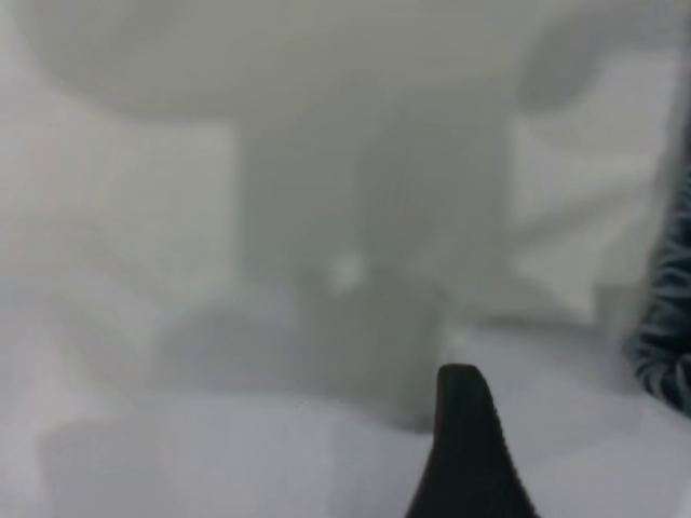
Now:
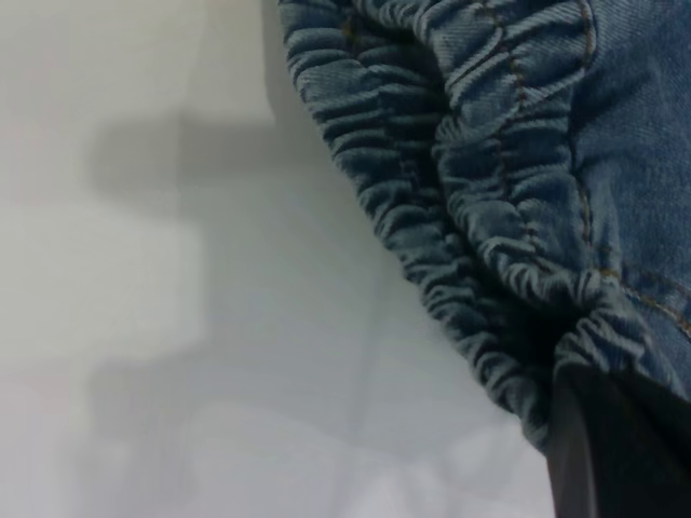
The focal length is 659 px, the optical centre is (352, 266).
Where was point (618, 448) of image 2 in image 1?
on the gripper
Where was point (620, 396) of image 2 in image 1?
on the gripper
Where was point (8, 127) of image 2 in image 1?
out of view
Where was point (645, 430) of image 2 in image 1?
on the gripper
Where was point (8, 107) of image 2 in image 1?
out of view
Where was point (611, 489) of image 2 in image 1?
on the gripper
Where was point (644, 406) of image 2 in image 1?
on the gripper
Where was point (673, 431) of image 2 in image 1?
on the gripper
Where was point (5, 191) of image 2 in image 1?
out of view
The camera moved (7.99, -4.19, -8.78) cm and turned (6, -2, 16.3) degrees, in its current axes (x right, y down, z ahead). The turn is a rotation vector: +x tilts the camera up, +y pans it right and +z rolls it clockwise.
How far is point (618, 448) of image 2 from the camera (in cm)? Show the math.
Same point in image 1: it moves with the camera, so can't triangulate
Estimated depth ~ 9.5 cm
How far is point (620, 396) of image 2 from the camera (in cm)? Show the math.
Same point in image 1: it moves with the camera, so can't triangulate
Estimated depth ~ 10.9 cm
